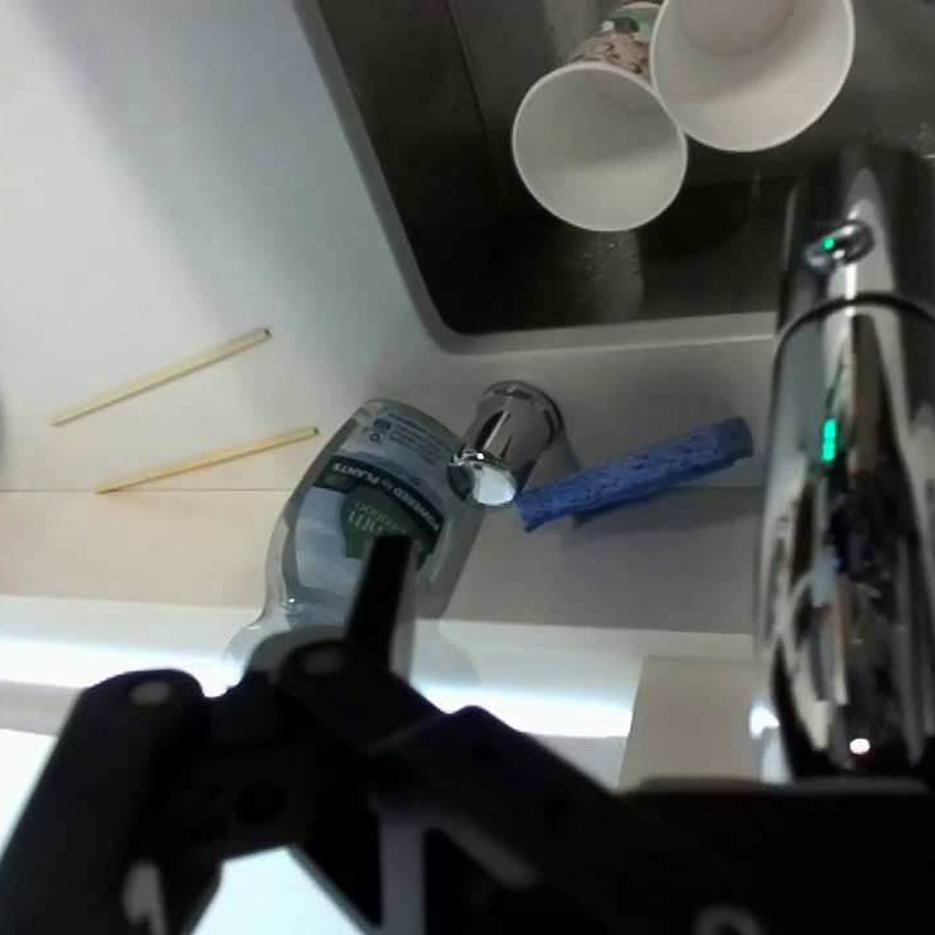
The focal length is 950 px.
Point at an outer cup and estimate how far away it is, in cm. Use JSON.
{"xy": [749, 56], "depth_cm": 50.8}
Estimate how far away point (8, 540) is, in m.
0.702
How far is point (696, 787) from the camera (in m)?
0.097
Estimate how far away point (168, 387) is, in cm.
60.2
